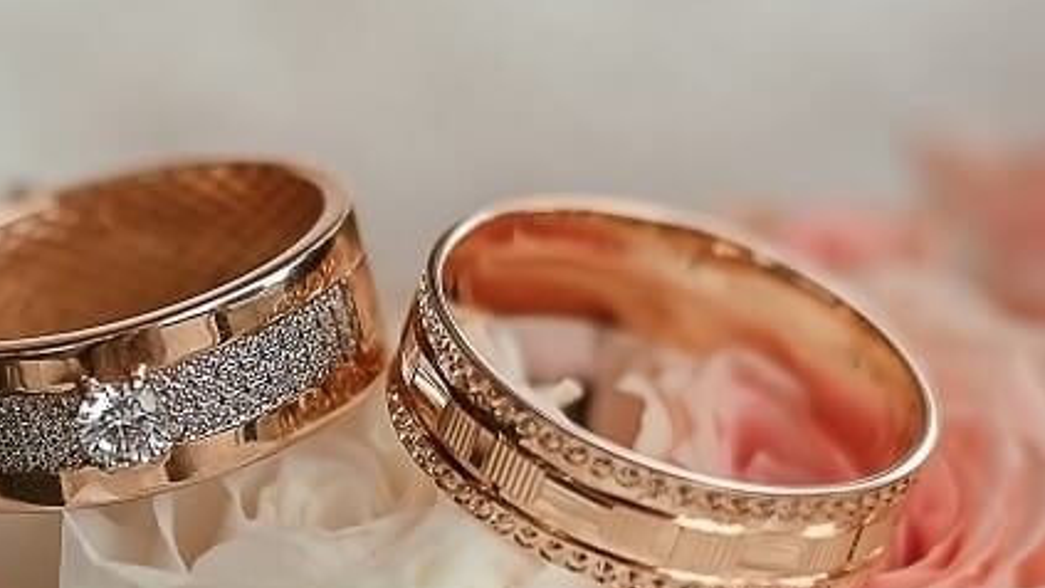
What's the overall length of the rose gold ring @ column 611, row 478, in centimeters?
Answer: Maybe 2.2 cm.
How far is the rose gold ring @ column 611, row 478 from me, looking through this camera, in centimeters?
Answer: About 13.4 cm.
